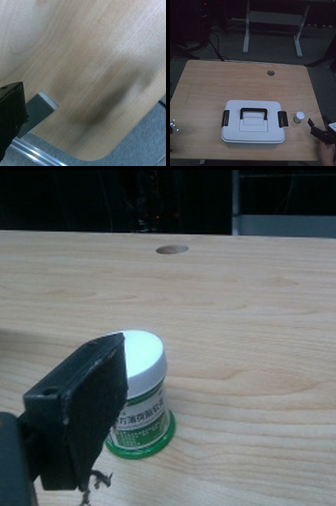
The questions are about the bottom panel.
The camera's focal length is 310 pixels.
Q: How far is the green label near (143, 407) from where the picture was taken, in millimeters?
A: 141 mm
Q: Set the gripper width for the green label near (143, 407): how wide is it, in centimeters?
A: 3.1 cm
